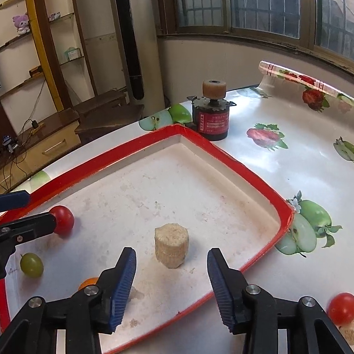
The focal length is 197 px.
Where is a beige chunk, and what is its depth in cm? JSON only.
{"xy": [171, 245], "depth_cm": 14.6}
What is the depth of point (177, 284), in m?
0.16
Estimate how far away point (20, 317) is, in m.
0.05
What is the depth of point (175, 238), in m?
0.15
